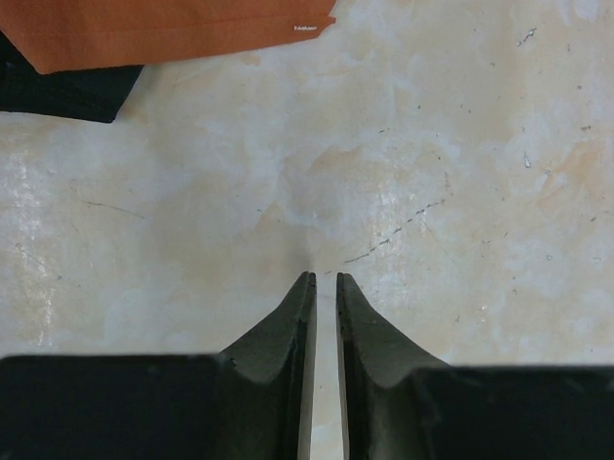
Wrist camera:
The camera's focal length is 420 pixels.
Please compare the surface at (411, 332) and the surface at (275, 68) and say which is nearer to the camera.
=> the surface at (275, 68)
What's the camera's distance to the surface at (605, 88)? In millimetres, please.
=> 181 millimetres
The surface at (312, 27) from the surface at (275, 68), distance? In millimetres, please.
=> 19 millimetres
